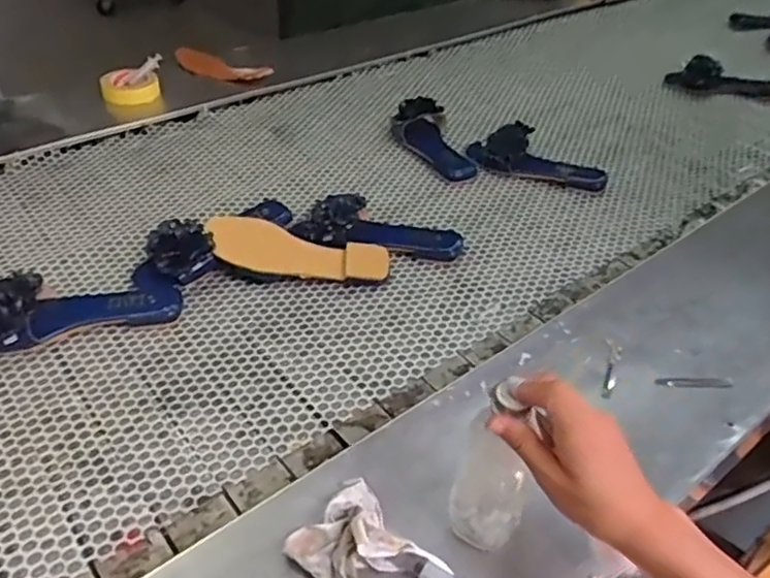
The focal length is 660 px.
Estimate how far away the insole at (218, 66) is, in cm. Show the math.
Edge pixels: (174, 51), (272, 74)
Real size ≈ 21.7 cm
Size in the image = √((272 − 174)² + (74 − 51)²) = 101 px
Depth = focal length × real size / size in the image = 660 × 21.7 / 101 = 141.8 cm
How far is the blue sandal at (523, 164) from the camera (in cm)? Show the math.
Edge pixels: (468, 145), (608, 177)
Real size ≈ 25.7 cm
Size in the image = √((608 − 468)² + (177 − 145)²) = 144 px
Depth = focal length × real size / size in the image = 660 × 25.7 / 144 = 117.8 cm
